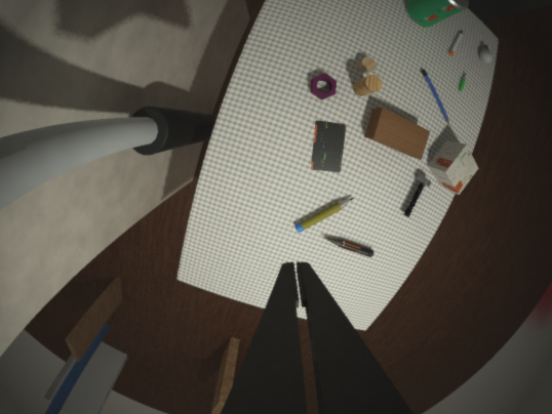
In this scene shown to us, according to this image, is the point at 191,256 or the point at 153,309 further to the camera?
the point at 153,309

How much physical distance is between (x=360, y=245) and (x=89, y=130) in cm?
48.1

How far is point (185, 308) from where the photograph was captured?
1.451m

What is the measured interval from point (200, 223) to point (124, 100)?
30.4 cm

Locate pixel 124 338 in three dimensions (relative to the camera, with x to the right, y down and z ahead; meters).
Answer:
(-1.475, 1.280, 1.647)

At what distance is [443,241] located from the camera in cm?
126.9

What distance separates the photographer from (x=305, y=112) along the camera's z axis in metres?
0.361

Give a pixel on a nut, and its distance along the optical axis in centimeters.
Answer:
[327,81], 33.3 centimeters

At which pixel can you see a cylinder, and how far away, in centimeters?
[367,85], 28.8 centimeters

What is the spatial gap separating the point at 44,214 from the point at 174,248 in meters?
1.098

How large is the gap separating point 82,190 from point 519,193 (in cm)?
251.8

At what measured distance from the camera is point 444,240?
1267mm

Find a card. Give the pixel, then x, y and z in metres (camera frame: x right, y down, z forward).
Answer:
(327, 146), at (0.089, -0.104, 0.379)

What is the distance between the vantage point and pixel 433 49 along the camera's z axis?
0.306 metres

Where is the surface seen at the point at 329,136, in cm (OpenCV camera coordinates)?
(9.2, -12.0, 37.4)

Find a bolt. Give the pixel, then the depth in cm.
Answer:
(417,194), 38.7 cm

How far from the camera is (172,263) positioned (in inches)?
51.86

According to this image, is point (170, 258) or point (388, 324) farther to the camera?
point (388, 324)

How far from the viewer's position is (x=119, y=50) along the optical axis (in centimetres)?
27.3

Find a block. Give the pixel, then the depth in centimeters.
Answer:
(397, 132), 32.9 centimeters

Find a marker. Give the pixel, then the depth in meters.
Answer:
(321, 215), 0.406 meters

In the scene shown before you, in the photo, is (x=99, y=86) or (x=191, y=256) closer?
(x=99, y=86)

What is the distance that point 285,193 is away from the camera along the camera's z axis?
40.8 centimetres
